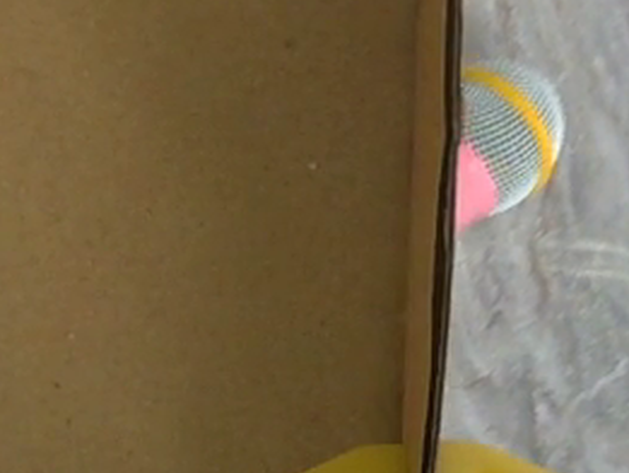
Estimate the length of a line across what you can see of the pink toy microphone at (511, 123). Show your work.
True size ≈ 4.8 cm
Edge pixels: (506, 209), (515, 67)
Size in the image = √((515 - 506)² + (209 - 67)²) = 142 px
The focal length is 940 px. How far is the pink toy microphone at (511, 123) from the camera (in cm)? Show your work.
Distance from the camera = focal length × true size / size in the image = 940 × 4.8 / 142 = 31.8 cm
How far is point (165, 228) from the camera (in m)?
0.124
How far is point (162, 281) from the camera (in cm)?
12.4
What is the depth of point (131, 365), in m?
0.125
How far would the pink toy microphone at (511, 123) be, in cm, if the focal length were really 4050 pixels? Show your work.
Distance from the camera = focal length × true size / size in the image = 4050 × 4.8 / 142 = 136.9 cm
